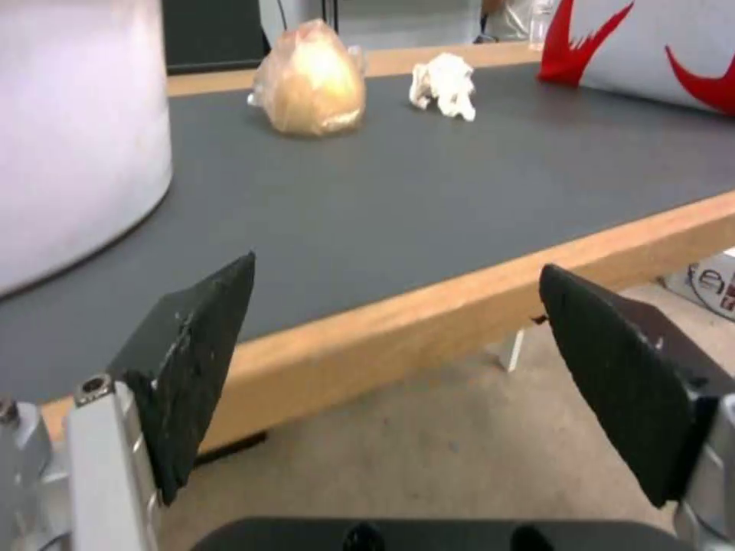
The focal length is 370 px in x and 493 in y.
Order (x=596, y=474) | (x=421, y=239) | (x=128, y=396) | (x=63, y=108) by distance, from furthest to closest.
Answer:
(x=596, y=474)
(x=421, y=239)
(x=63, y=108)
(x=128, y=396)

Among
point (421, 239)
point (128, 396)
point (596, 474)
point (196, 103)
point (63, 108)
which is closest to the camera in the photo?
point (128, 396)

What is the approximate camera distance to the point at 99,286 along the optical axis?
164 mm

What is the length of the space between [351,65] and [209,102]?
0.188 meters

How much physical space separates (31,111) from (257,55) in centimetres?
50.5

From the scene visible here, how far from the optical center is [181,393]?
0.084 metres

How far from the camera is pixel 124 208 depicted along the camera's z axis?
0.602ft

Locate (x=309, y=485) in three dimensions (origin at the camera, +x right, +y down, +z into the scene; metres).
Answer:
(-0.147, 0.406, 0.958)

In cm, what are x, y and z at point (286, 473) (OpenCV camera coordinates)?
(-21.2, 39.3, 98.5)

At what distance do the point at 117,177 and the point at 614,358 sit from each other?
20.4cm

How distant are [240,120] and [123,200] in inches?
7.60

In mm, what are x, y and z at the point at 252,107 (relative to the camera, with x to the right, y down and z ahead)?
(-122, -136, 397)

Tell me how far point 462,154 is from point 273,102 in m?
0.161

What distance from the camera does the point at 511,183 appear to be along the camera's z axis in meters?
0.250

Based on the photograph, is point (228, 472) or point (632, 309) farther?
point (228, 472)

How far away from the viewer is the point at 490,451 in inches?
39.28

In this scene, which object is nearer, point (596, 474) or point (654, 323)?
point (654, 323)

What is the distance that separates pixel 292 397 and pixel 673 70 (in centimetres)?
44.8

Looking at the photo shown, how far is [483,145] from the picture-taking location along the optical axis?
0.995 feet

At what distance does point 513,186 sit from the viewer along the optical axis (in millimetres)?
246

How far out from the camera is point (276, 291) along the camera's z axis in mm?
164

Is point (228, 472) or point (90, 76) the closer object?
point (90, 76)

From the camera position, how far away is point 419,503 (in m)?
0.905
